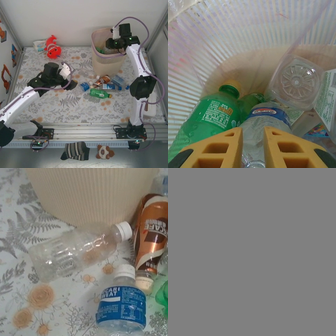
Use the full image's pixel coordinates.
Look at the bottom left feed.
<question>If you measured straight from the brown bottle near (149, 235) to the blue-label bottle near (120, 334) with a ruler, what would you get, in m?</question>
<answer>0.154 m</answer>
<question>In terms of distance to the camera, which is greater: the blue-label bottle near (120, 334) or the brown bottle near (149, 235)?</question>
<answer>The brown bottle</answer>
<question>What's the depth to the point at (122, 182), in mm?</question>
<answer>311 mm</answer>
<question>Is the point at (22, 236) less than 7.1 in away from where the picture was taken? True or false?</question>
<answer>False</answer>
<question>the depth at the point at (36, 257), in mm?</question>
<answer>328 mm</answer>
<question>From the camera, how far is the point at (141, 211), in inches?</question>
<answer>14.2 in</answer>
